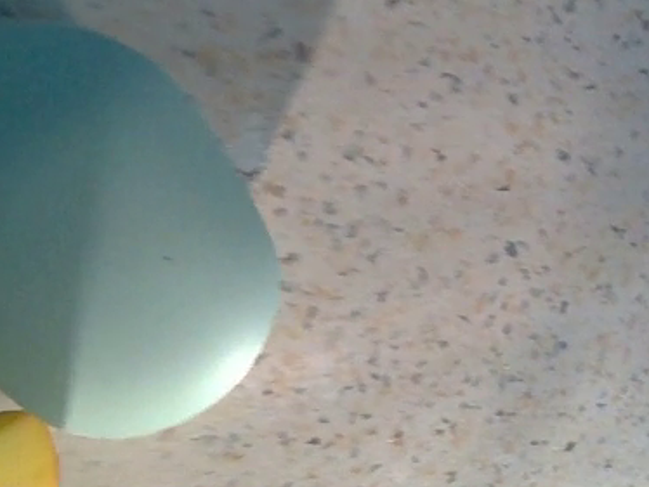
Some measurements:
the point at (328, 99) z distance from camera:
12.5 cm
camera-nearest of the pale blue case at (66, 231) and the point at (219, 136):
the pale blue case at (66, 231)
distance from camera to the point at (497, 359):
17.0 cm
